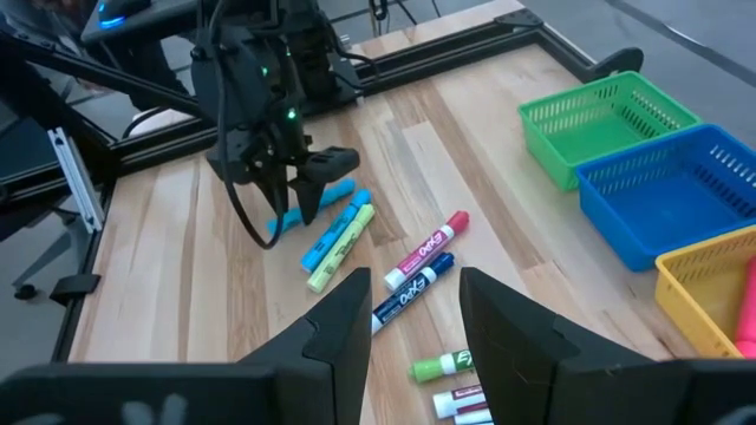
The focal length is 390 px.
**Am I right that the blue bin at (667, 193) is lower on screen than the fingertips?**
No

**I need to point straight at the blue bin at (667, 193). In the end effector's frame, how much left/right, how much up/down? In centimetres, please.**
29.8 cm to the right, 6.6 cm down

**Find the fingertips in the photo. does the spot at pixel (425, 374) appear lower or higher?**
Lower

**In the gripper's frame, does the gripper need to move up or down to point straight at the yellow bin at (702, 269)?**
Down

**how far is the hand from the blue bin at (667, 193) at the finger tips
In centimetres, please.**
42.5 cm

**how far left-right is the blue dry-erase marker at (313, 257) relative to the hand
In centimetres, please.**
8.5 cm to the left

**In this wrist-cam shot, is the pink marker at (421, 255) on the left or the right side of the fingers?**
Right

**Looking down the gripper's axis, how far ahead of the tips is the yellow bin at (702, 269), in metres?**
0.198 m

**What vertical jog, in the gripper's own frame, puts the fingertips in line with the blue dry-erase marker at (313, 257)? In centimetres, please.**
14.0 cm down

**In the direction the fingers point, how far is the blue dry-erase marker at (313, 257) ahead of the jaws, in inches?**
11.3 in

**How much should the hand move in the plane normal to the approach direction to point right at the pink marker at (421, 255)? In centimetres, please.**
3.2 cm to the right, 12.6 cm down

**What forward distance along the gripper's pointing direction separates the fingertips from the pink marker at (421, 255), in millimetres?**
265 mm

